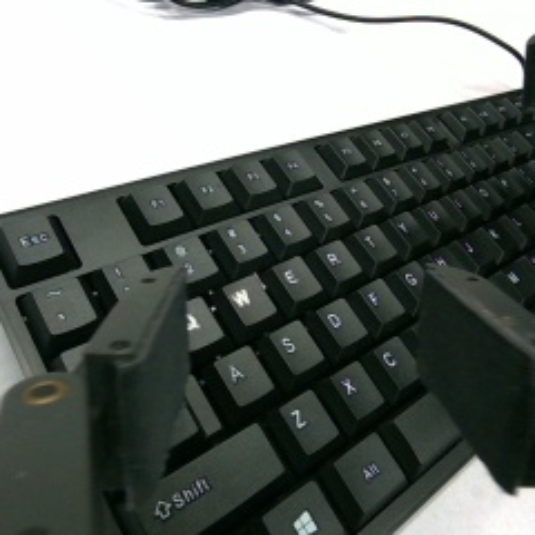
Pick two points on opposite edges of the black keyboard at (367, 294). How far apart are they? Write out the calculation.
True size ≈ 13.6 cm
Opposite edges: (329, 136), (419, 504)
Size in the image = √((419 − 329)² + (504 − 136)²) = 379 px
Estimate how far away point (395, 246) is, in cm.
18.3
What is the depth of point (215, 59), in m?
0.244
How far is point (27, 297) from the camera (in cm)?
12.5
